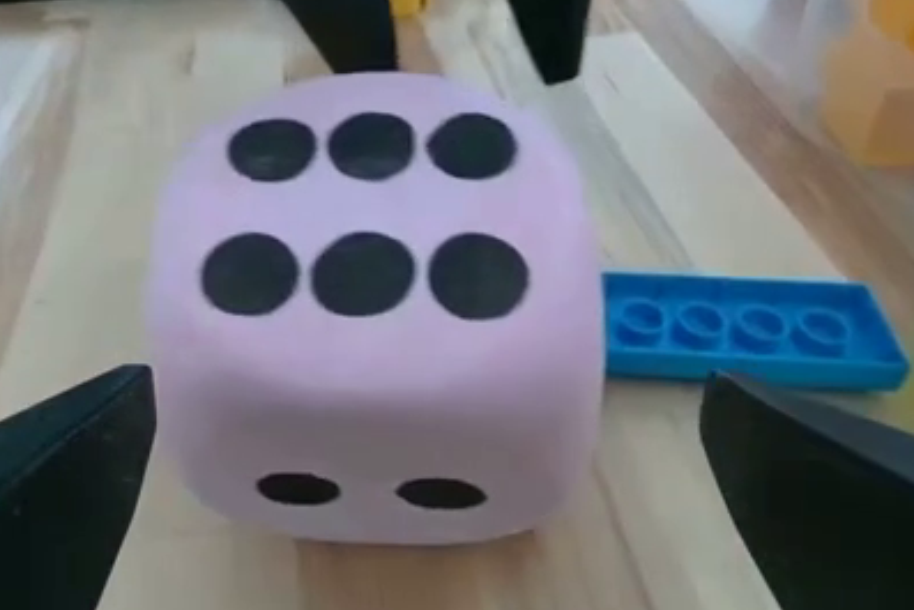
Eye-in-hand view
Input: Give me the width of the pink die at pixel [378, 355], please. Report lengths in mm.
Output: Approx. 76 mm
